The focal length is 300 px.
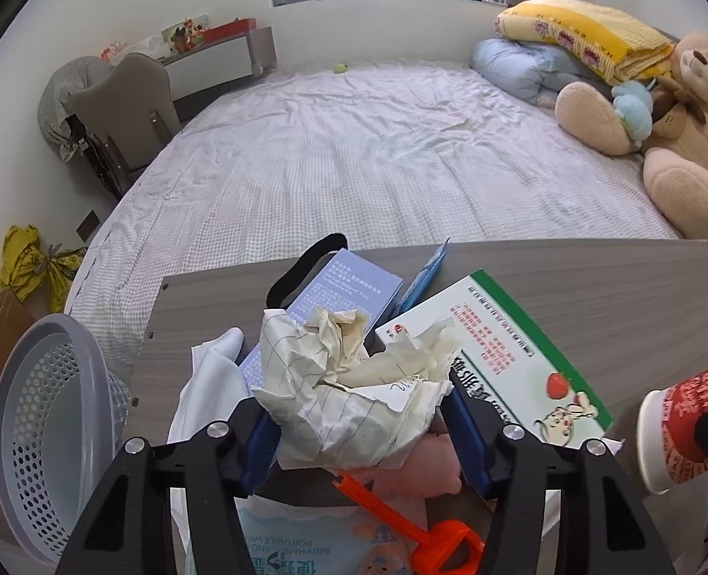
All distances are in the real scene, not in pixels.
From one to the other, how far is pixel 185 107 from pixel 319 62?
699 mm

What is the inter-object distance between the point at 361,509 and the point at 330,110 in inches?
32.01

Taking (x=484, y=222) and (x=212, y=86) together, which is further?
(x=212, y=86)

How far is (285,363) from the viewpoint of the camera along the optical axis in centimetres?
8.9

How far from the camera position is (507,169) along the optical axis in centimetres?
46.3

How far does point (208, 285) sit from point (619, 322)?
1.088 ft

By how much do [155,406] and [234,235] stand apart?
28.6cm

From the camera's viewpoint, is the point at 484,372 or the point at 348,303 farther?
the point at 348,303

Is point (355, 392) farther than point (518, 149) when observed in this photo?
No

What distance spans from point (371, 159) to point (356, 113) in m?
0.268

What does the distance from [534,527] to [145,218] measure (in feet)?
2.100

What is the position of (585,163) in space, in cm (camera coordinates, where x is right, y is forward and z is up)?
(53.9, 50.2, 30.0)

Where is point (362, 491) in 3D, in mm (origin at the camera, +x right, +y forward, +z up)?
(2, 97, -79)

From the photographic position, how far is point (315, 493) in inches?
4.90

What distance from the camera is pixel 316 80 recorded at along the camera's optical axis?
0.946 m

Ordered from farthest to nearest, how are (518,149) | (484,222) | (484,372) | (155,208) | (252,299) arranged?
(518,149), (155,208), (484,222), (252,299), (484,372)

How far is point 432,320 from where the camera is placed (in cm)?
15.2

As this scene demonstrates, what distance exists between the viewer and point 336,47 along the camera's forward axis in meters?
1.148

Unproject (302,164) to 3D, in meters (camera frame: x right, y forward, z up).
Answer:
(-0.094, 0.504, 0.222)

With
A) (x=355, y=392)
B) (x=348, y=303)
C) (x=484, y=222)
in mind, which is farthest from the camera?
(x=484, y=222)

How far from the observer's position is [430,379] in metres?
0.103

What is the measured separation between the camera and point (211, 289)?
22.0 centimetres

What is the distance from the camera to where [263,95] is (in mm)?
878
